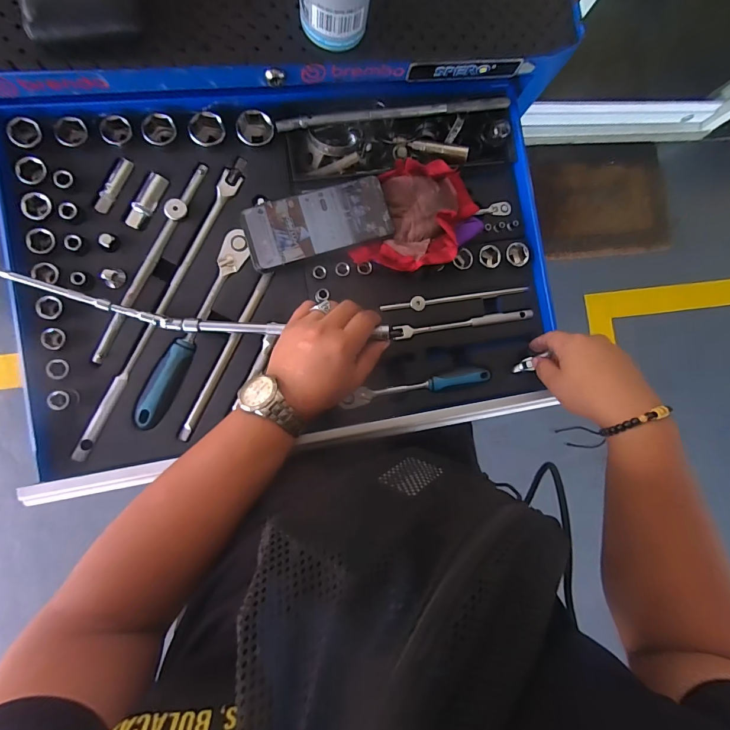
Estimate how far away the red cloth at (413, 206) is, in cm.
45.0
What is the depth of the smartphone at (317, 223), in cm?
43.7
